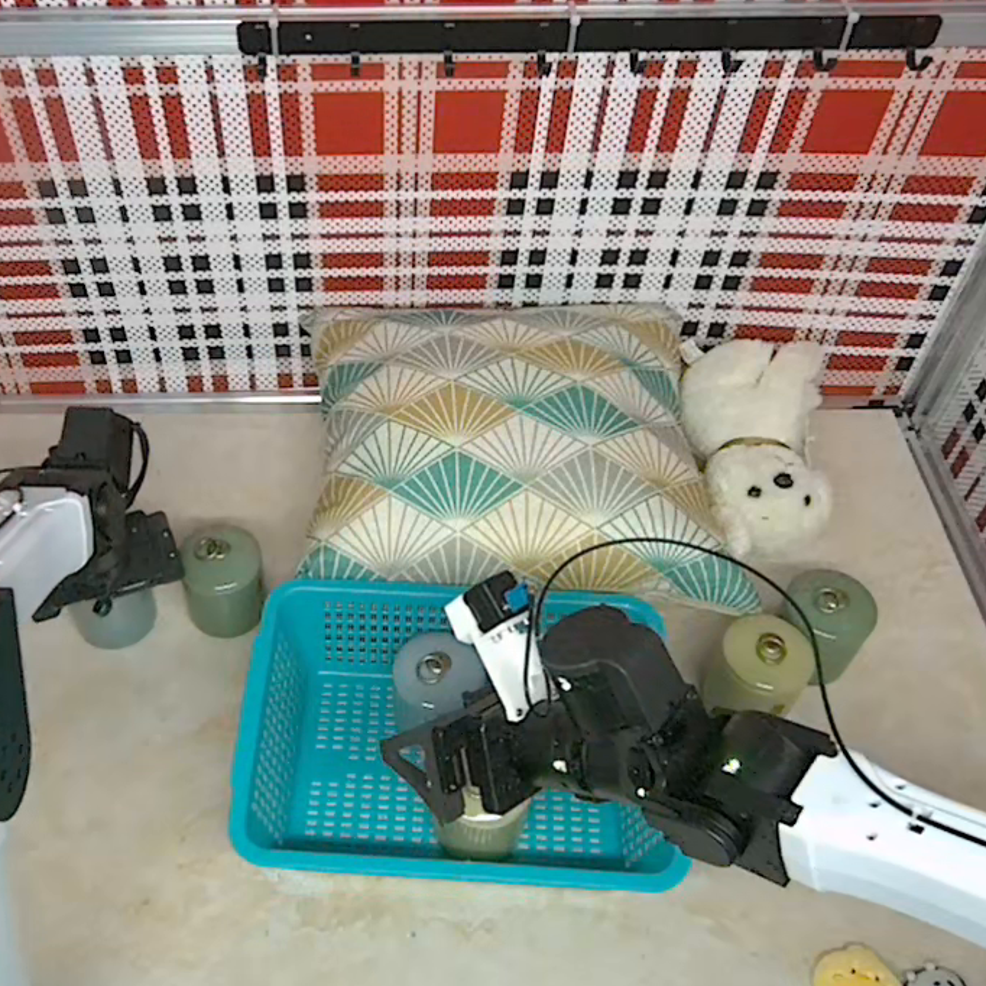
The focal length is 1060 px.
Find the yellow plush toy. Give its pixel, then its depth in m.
(853, 975), 0.811 m
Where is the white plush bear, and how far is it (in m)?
(751, 412), 1.103 m
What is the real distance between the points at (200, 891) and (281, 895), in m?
0.067
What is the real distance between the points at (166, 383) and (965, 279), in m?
0.907
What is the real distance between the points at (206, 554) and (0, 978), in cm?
43.1
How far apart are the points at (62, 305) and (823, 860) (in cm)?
97.0
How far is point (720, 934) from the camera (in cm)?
85.8
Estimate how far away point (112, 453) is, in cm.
85.9
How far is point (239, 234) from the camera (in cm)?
112.3
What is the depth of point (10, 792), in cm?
57.7
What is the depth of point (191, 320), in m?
1.221
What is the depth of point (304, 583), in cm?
95.7
